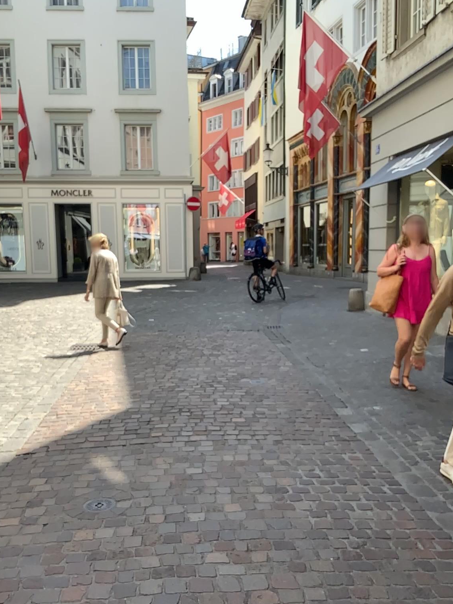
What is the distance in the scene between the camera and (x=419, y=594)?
2694 mm

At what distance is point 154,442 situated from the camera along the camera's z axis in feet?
15.2

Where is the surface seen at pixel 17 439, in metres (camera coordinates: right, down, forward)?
(-1.57, 1.04, 4.76)

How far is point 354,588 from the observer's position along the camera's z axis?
272 centimetres

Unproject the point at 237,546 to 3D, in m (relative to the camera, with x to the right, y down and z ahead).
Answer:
(0.06, 1.19, 3.06)

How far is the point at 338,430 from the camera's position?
4921 mm

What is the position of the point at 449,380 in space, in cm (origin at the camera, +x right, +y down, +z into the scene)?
(124, 44, 356)

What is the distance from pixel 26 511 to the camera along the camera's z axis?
11.5 feet

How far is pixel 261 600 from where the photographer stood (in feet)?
8.55

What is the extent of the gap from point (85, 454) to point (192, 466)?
0.80 meters

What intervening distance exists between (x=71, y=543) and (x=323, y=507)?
1.38m

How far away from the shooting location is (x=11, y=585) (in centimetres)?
276

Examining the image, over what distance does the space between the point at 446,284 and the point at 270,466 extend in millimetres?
1590

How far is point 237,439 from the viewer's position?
4690 mm

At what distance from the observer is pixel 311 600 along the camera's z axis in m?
2.61
